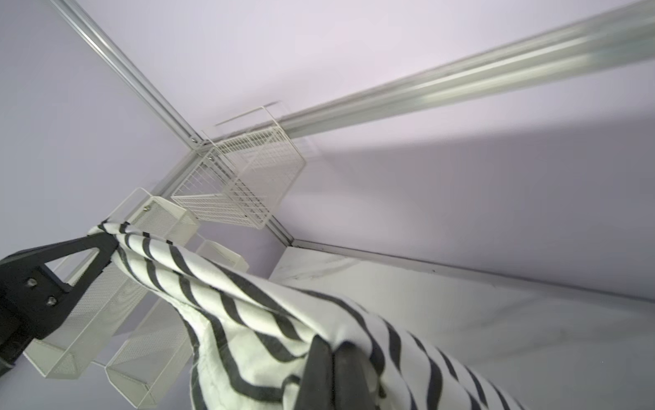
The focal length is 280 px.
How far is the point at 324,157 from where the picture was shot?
528mm

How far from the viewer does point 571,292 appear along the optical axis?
0.446 meters

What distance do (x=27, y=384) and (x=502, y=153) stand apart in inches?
35.53

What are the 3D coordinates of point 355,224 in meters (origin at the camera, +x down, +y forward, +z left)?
(0.040, 0.666, -0.066)

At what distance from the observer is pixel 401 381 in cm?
8.6

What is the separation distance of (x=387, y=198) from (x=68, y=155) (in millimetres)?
667

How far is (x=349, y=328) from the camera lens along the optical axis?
89 millimetres

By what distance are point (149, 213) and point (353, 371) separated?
729 millimetres

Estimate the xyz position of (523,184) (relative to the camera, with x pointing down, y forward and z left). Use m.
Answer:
(-0.025, 0.358, -0.254)

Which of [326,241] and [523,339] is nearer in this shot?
[523,339]

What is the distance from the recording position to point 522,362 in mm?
429

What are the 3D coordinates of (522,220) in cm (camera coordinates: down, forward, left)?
(2.1, 40.5, -28.4)

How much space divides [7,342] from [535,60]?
0.488 metres

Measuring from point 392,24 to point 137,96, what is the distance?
0.648 metres

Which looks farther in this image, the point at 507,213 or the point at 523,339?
the point at 523,339

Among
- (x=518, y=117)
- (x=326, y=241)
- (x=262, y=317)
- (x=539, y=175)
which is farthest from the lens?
(x=326, y=241)

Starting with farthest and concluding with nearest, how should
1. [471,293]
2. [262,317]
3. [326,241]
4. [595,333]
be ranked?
[326,241] → [471,293] → [595,333] → [262,317]

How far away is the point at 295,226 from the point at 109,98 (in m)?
0.547

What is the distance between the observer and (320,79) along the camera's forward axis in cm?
39.2

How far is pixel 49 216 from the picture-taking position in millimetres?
577

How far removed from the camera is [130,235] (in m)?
0.252

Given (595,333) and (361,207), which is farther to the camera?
(361,207)

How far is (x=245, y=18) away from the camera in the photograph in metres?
0.375
